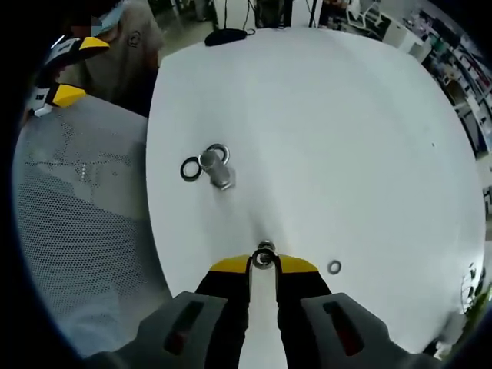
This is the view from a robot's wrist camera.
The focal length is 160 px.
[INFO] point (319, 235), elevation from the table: 0.0 centimetres.
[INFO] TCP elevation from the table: 5.9 centimetres.
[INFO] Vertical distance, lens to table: 19.7 centimetres.
